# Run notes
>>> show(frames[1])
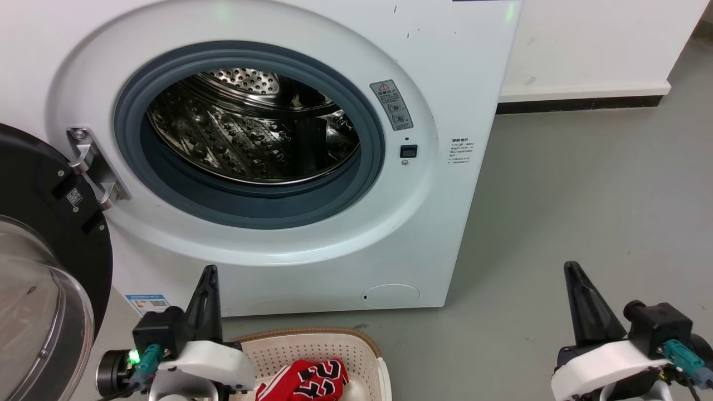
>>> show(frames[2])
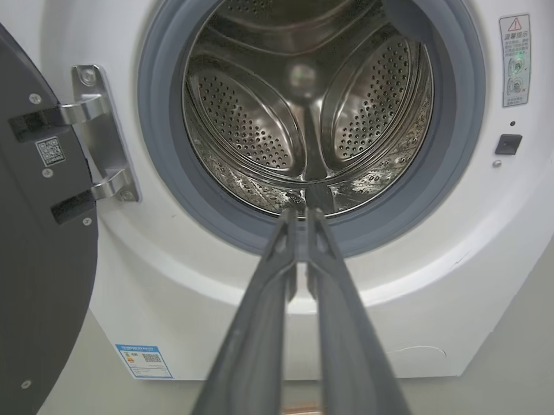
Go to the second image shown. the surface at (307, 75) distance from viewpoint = 59.3 cm
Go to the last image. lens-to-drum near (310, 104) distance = 62.5 cm
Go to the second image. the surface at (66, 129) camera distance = 25.0 cm
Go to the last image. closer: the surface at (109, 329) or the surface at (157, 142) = the surface at (157, 142)
